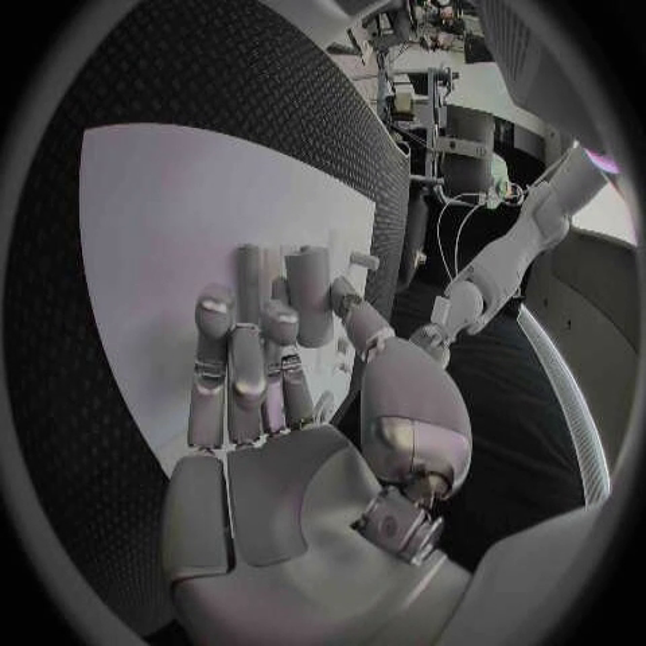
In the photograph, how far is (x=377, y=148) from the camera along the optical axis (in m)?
0.28

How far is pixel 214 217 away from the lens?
103mm

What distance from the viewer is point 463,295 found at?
30.1cm

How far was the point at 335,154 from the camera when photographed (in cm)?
19.0

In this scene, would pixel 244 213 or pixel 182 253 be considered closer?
pixel 182 253

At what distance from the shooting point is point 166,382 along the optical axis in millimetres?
97

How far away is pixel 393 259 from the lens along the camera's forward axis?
540 mm

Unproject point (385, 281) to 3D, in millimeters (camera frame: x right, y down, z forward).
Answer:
(193, -91, 510)

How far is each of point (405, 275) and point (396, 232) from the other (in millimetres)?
865

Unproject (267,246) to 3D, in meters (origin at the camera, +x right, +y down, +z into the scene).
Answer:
(-0.045, -0.050, 0.146)

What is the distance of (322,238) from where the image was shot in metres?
0.21

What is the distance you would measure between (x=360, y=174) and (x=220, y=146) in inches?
8.91

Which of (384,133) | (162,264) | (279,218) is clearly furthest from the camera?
(384,133)

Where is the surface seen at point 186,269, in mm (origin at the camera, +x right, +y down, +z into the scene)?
(-86, -26, 96)

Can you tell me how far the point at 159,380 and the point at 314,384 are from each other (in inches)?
8.63

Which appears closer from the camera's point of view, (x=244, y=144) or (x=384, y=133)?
(x=244, y=144)

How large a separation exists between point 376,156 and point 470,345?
5.961 feet

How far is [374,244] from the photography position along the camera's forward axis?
14.39 inches

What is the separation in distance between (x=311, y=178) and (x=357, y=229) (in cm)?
13.0

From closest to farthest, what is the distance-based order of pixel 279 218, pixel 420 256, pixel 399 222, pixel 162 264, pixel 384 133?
1. pixel 162 264
2. pixel 279 218
3. pixel 384 133
4. pixel 399 222
5. pixel 420 256

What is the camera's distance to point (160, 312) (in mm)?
87

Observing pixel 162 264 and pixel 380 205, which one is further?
pixel 380 205

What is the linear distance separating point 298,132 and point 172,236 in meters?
0.14
